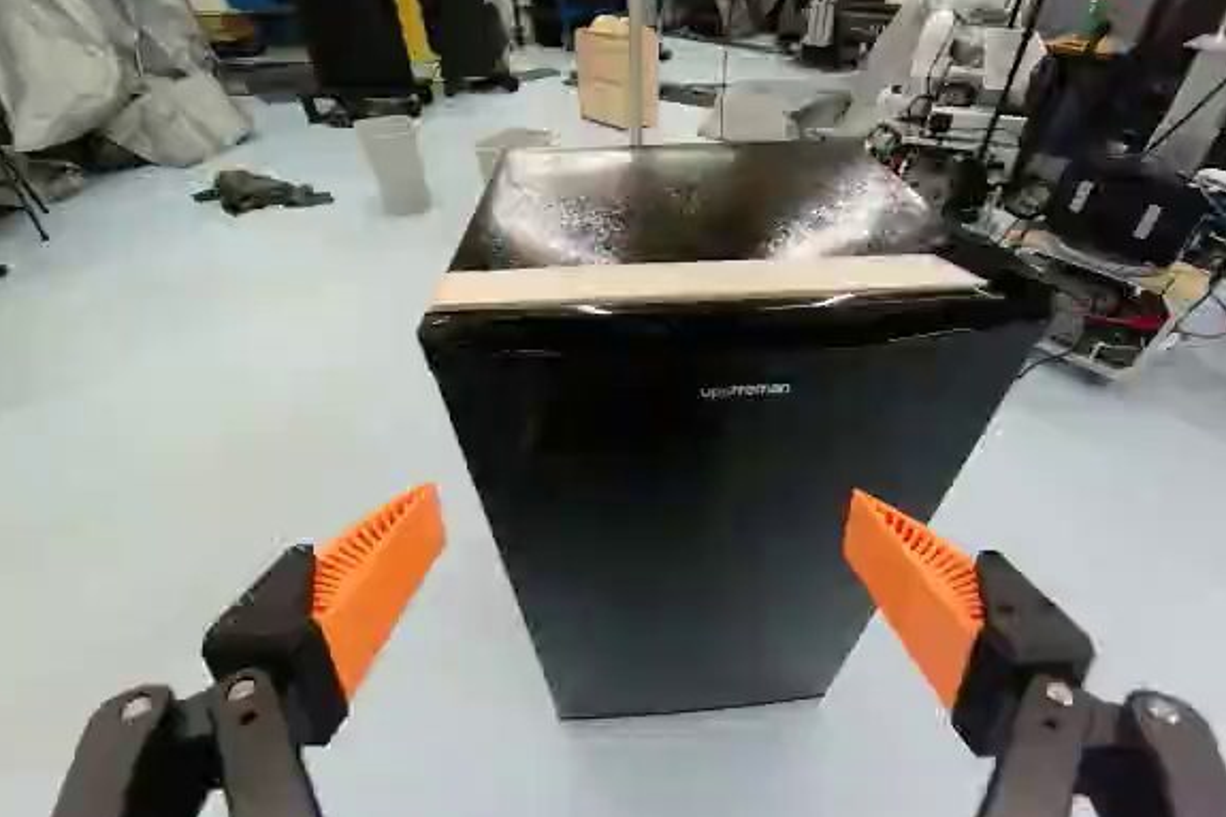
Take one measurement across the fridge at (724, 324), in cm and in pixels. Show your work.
Actual size ≈ 75.4 cm
Edge pixels: (531, 640), (836, 142)
Size in pixels = √((836 - 531)² + (640 - 142)²) = 584 px
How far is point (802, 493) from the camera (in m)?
0.497
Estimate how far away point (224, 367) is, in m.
1.595
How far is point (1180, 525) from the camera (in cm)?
115.9
